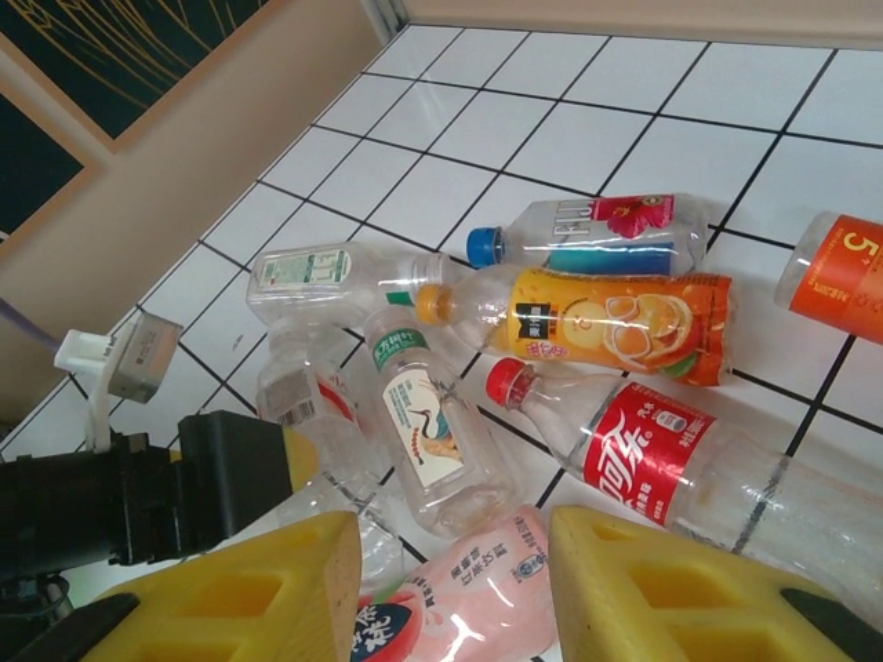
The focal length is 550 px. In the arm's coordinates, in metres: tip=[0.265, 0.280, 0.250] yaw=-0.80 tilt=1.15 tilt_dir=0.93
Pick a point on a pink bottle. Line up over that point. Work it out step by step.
Pink bottle: pixel (469, 595)
Going straight down, the gripper lands: below the image
Gap right in the image ~ -0.056 m
Gap up in the image ~ 0.030 m
Image right, in the arm's axes = (cos(yaw), sin(yaw)) = (cos(-0.80), sin(-0.80)) = (0.697, -0.717)
Image up, in the arm's axes = (-sin(yaw), cos(yaw)) = (0.717, 0.697)
Move = gap right * image right + gap up * image up = -0.056 * (0.697, -0.717) + 0.030 * (0.717, 0.697) = (-0.018, 0.061) m
New position = tip + move = (0.265, 0.280) + (-0.018, 0.061) = (0.247, 0.341) m
Distance to move = sqrt((-0.018)**2 + 0.061**2) = 0.064 m
Lined up already (within 0.02 m)? 0.064 >= 0.02, so no
